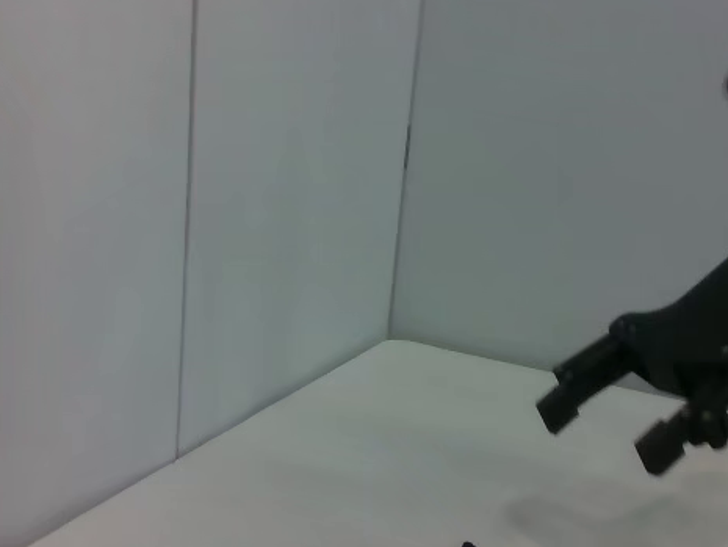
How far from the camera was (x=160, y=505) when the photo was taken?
2.040 ft

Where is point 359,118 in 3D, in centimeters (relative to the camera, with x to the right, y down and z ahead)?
(-0.4, -13.9, 86.0)

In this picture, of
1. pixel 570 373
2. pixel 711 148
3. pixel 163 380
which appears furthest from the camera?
pixel 711 148

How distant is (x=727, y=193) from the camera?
87.1cm

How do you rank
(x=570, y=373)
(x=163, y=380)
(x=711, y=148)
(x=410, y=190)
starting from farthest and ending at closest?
(x=410, y=190) → (x=711, y=148) → (x=163, y=380) → (x=570, y=373)

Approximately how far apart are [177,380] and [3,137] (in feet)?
0.773

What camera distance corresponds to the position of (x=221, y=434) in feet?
2.421

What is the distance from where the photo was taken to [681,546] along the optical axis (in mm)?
636

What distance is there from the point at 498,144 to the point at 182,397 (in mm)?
427

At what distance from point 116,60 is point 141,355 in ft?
0.626

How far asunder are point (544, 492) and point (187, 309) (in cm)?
29.0

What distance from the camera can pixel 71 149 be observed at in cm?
53.9

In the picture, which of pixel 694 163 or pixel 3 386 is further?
pixel 694 163

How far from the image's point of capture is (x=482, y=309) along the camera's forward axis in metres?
0.982

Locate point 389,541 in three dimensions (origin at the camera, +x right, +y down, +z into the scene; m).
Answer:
(0.016, 0.172, 0.605)

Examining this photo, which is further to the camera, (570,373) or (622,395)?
(622,395)

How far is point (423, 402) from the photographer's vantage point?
0.846 metres

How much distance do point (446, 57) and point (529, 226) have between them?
18.5cm

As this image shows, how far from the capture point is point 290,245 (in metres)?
0.787

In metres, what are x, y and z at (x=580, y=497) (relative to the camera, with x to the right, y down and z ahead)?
(0.158, 0.164, 0.693)

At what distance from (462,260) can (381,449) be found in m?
0.296

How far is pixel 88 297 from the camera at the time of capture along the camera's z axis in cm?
57.3
